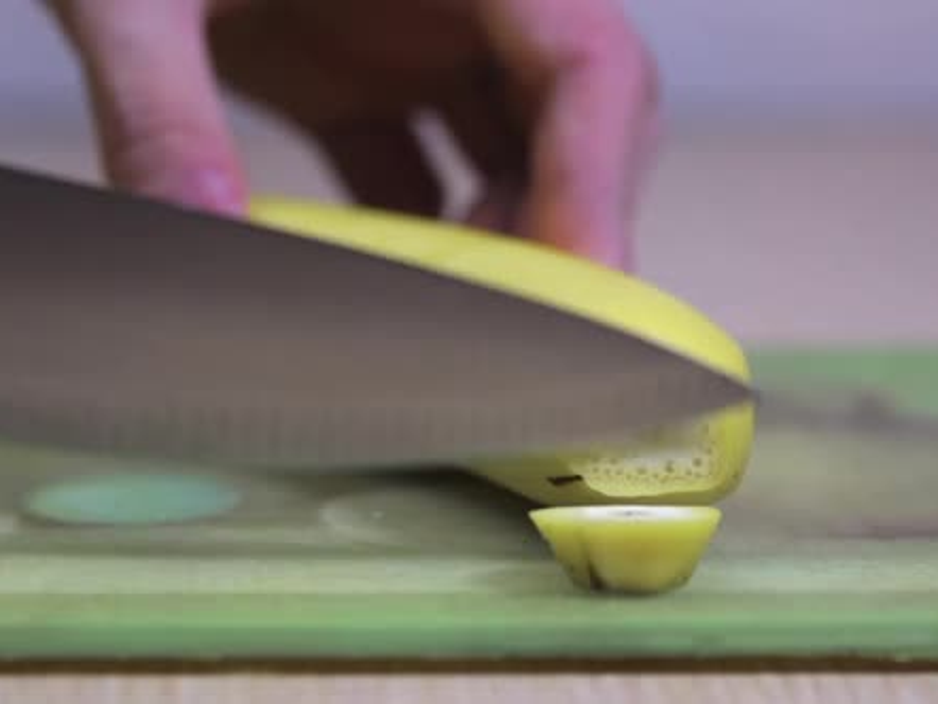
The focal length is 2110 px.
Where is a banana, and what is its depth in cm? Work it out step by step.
Location: (574, 291)
Opposite edges: (264, 198), (739, 478)
Apparent size = sqrt((739 - 264)**2 + (478 - 198)**2) = 551 px
Real size ~ 9.5 cm
Depth = focal length * real size / apparent size = 2110 * 9.5 / 551 = 36.4 cm
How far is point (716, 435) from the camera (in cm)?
34.3
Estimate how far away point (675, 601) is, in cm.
31.8
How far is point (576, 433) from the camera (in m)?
0.329
